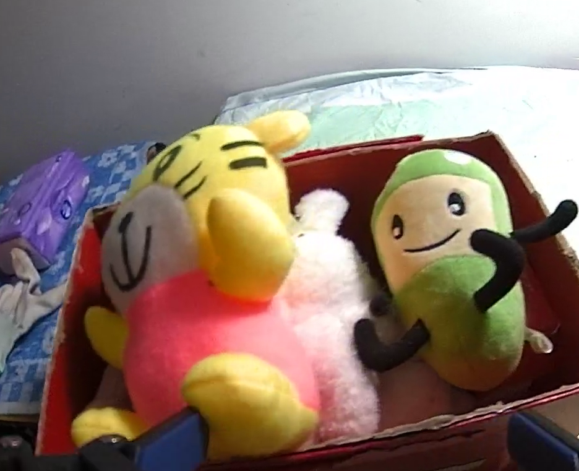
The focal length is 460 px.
Operator: Which lies at a shorter distance from the camera: pixel (358, 198) or pixel (82, 432)? Use a full sentence.
Robot: Of pixel (358, 198) and pixel (82, 432), the one in front from the camera's view is pixel (82, 432).
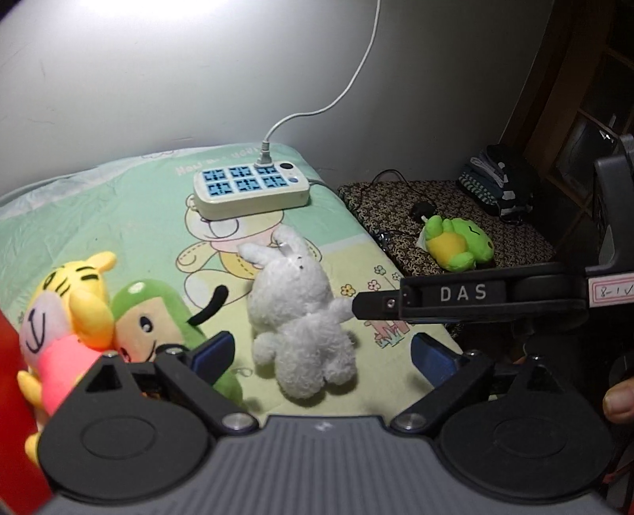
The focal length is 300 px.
Operator: Which lies at a shorter distance from the camera: pixel (190, 331) or pixel (319, 75)? Use a full sentence.
Robot: Of pixel (190, 331) and pixel (319, 75), the one in front from the camera's view is pixel (190, 331).
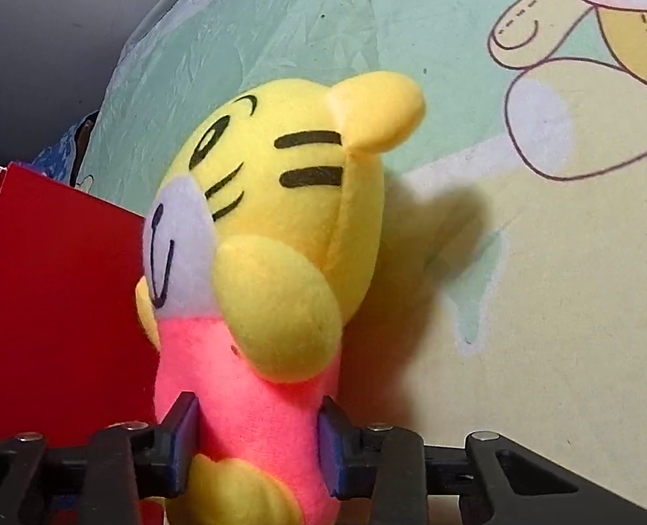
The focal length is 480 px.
Operator: Which lies at a shorter distance from the camera: pixel (224, 36) or pixel (623, 133)? Use a full sentence.
Robot: Of pixel (224, 36) and pixel (623, 133), the one in front from the camera's view is pixel (623, 133).
